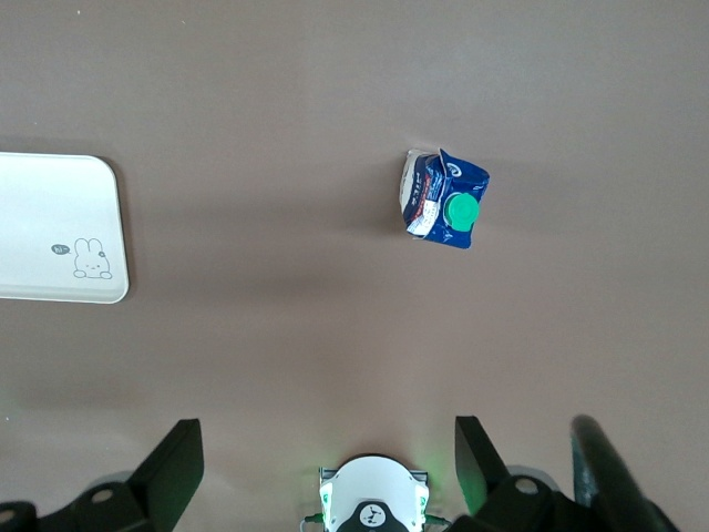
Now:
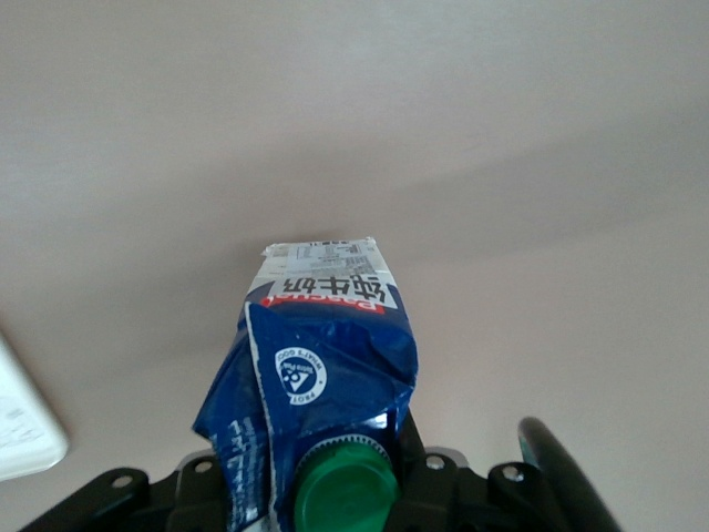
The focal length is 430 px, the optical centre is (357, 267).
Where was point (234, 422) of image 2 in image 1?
moved
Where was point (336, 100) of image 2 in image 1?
[410, 99]
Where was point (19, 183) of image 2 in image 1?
[181, 88]
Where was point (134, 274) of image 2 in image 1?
[231, 175]
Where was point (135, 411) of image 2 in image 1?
[188, 280]
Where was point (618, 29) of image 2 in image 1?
[602, 111]
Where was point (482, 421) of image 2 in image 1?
[439, 368]
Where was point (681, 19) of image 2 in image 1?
[641, 118]
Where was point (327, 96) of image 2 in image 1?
[405, 95]
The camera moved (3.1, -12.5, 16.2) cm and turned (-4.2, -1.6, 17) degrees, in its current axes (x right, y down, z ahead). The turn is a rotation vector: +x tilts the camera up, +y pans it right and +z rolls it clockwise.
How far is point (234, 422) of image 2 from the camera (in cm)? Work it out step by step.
In image 1: it moved, so can't triangulate
Depth ≈ 11.6 cm
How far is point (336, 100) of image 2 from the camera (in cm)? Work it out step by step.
In image 1: (410, 99)
Lens distortion: small
Without the rotation = (410, 99) rotated by (4.2, 1.6, -17) degrees = (366, 51)
Disparity in y = 51 − 100 = -49 px
Pixels from centre = 51 − 267 = -216 px
Depth = (focal length × move down − pixels from centre × move ahead) / disparity = (430 × (-12.5) − (-216) × 16.2) / (-49) = (-5375 − (-3499.2)) / (-49) = -1875.8 / (-49) = 38.3 cm
